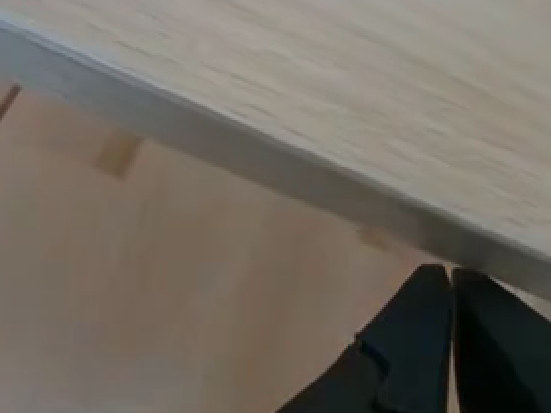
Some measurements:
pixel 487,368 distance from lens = 77 mm.
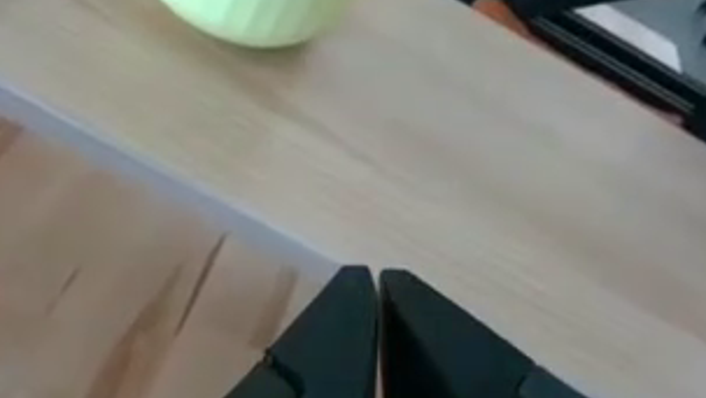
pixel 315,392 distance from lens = 69 mm.
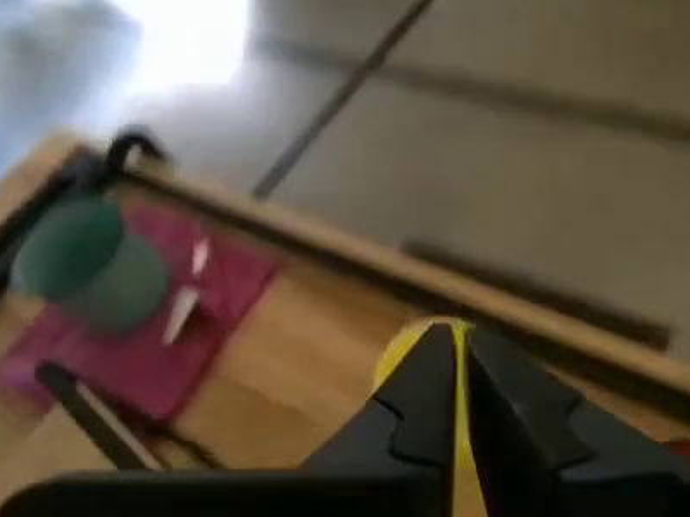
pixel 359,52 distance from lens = 2228 mm.
